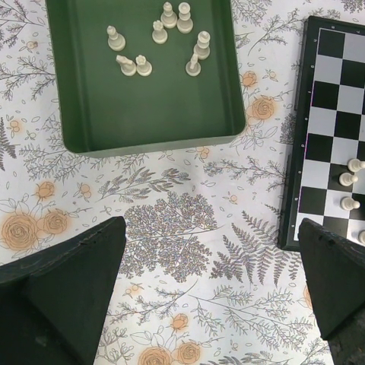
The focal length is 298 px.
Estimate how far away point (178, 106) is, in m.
0.353
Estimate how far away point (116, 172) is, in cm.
34.9
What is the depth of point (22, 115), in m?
0.341
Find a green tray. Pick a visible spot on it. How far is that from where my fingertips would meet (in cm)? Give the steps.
Where the fingertips would meet: at (210, 223), depth ~ 14.9 cm
Green tray: at (83, 114), depth ~ 34.1 cm
Ahead = object depth - fingertip depth = 34.1 - 14.9 = 19.2 cm
Right of the fingertips ~ -14.8 cm
Down from the fingertips ~ -10.1 cm
Distance = sqrt(ahead**2 + right**2 + down**2) = sqrt(19.2**2 + (-14.8)**2 + (-10.1)**2) = 26.3 cm
